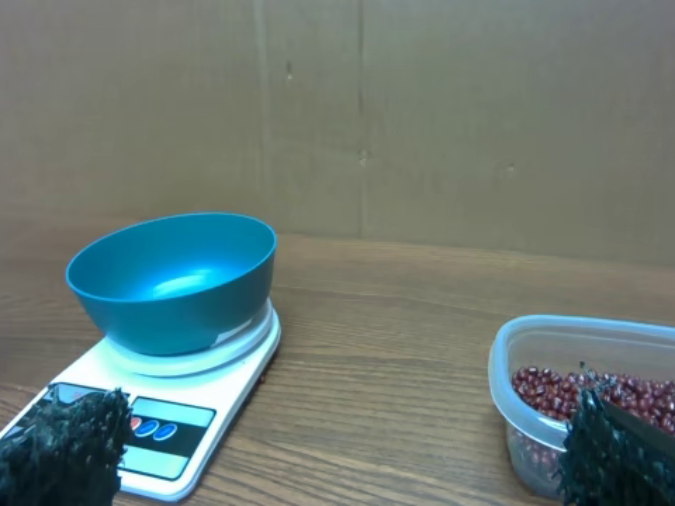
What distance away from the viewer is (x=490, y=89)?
0.532m

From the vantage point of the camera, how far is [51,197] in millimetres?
814

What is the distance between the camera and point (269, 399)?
0.366 metres

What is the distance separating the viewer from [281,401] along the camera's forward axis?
0.364 metres

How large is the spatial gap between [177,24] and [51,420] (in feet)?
2.162

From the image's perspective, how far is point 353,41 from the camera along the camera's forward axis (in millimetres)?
559

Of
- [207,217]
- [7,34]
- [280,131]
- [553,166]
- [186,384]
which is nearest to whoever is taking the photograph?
[186,384]

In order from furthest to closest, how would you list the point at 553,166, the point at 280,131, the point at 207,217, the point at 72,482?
the point at 280,131
the point at 553,166
the point at 207,217
the point at 72,482

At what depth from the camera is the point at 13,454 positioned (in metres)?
0.066

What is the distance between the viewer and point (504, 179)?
0.567m

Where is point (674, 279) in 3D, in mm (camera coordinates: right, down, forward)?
(391, 30, 513)

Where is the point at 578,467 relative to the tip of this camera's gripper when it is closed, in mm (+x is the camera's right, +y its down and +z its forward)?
(46, 9, -4)

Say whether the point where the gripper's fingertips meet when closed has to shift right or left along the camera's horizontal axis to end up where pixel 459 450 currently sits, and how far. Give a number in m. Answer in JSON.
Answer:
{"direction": "right", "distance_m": 0.081}

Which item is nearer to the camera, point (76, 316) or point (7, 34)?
point (76, 316)

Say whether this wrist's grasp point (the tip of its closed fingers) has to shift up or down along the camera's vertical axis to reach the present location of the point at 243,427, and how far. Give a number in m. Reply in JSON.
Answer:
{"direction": "down", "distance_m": 0.096}

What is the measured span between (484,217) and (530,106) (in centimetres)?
14.6

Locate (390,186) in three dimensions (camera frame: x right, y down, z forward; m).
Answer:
(0.072, -0.090, 0.616)

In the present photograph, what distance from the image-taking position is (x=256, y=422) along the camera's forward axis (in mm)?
345

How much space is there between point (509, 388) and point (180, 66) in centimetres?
60.0

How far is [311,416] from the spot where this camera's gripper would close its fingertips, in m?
0.270

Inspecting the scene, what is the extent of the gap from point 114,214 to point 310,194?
0.362 meters

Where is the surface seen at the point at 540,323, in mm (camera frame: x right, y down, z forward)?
(145, 50, 319)

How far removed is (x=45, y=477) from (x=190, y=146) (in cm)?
66.8

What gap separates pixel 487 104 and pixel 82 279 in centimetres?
46.5

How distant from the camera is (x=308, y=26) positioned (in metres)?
0.567

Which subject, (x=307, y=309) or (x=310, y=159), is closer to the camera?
(x=307, y=309)

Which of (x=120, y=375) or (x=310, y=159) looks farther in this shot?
(x=310, y=159)
